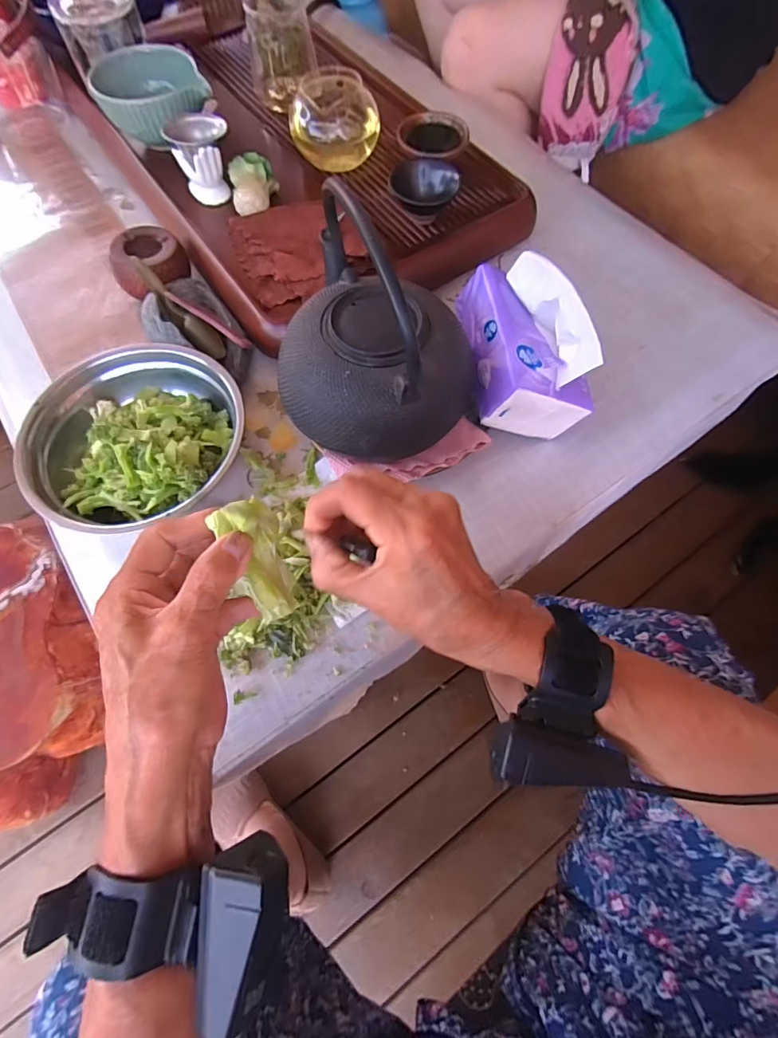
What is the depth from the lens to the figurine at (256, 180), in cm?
52.9
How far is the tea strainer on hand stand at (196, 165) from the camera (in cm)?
53.6
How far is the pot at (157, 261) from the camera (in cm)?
53.1
